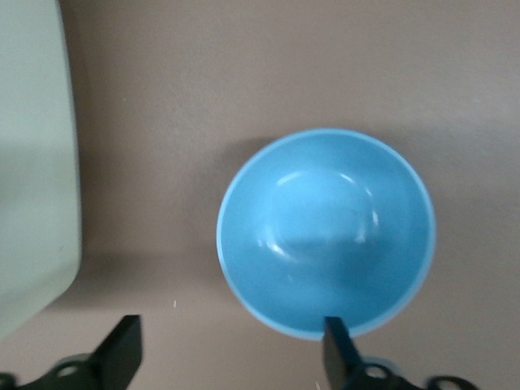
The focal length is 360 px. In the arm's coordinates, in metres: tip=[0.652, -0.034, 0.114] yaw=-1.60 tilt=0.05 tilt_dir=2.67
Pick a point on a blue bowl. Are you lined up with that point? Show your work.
Blue bowl: at (327, 226)
Spot straight below the gripper: (240, 292)
Gap right in the picture ≈ 0.064 m
Gap up in the picture ≈ 0.033 m
Picture right, in the arm's axes = (cos(yaw), sin(yaw)) = (cos(-1.60), sin(-1.60)) = (-0.029, -1.000)
Picture up, in the arm's axes = (-sin(yaw), cos(yaw)) = (1.000, -0.029)
Move = gap right × picture right + gap up × picture up = 0.064 × (-0.029, -1.000) + 0.033 × (1.000, -0.029) = (0.031, -0.065) m
Goal = tip + move = (0.652, -0.034) + (0.031, -0.065) = (0.683, -0.099) m
Distance to move = √(0.031² + (-0.065)²) = 0.072 m
Lined up (within 0.02 m)? 0.072 ≥ 0.02, so no
